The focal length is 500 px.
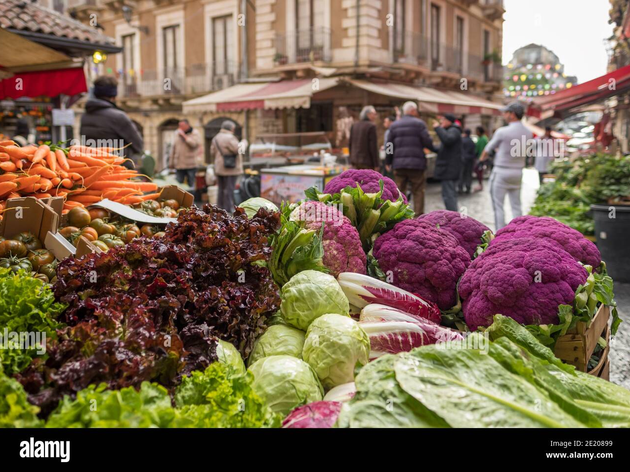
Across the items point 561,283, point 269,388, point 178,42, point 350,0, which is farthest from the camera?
point 178,42

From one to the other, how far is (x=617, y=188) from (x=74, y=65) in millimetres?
7340

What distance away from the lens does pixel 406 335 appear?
206 centimetres

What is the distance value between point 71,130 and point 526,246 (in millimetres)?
11734

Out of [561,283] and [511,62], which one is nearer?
[561,283]

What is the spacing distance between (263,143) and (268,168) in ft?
4.78

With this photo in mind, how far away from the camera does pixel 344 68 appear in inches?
746

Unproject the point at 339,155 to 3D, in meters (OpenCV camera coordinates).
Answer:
(0.58, -1.88, 11.80)

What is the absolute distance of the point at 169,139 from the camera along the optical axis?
85.3 feet

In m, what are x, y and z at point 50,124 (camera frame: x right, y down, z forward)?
(-6.44, -2.72, 12.27)

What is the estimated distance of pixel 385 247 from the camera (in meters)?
2.59

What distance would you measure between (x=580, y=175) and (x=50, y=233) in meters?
7.97

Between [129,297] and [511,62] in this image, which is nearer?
[129,297]

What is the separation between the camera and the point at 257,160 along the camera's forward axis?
36.2ft

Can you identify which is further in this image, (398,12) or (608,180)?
(398,12)

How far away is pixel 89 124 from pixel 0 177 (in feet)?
10.7

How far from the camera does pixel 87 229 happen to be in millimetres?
2835

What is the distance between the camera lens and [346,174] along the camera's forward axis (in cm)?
320

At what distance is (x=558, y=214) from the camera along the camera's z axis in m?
7.55

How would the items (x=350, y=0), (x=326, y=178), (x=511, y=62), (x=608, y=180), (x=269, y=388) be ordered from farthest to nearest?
(x=511, y=62) → (x=350, y=0) → (x=326, y=178) → (x=608, y=180) → (x=269, y=388)

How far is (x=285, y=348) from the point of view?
2004 mm

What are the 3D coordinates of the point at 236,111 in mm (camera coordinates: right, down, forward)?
(-3441, -5442, 22071)

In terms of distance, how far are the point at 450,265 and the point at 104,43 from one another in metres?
7.98
